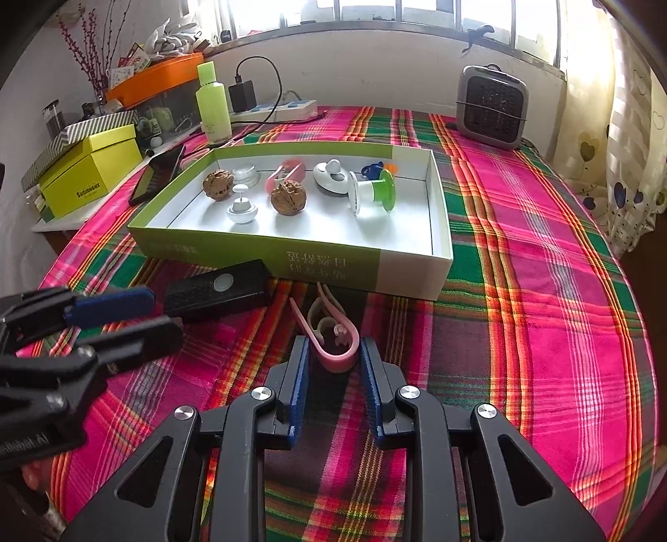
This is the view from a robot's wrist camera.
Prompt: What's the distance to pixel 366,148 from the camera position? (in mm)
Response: 219 mm.

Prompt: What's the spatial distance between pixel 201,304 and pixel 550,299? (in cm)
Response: 23.0 cm.

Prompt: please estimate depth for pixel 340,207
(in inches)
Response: 8.1 in.

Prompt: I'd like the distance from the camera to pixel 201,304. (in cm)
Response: 13.0 cm.

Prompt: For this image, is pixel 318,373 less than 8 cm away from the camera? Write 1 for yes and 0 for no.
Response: 0

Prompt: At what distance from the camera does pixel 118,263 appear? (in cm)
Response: 19.3 cm.

